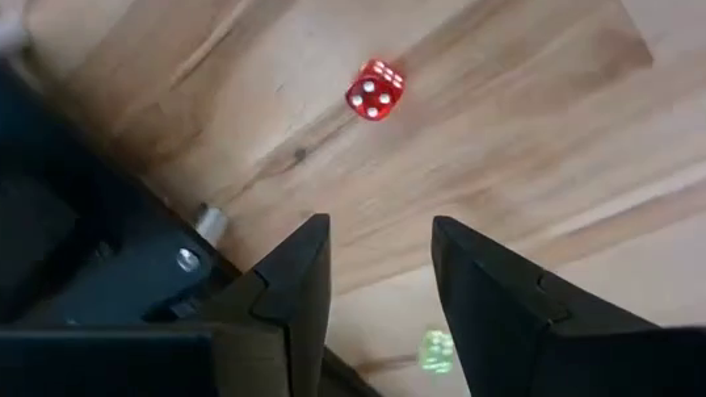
- If the red die at [374, 90] were picked up and set down right beside the green die at [437, 349], would it have moved mostly away from the camera or toward the camera?
- away from the camera
- If both were identical tools, which would look larger to this wrist camera, the green die at [437, 349] or the red die at [374, 90]?
- the red die
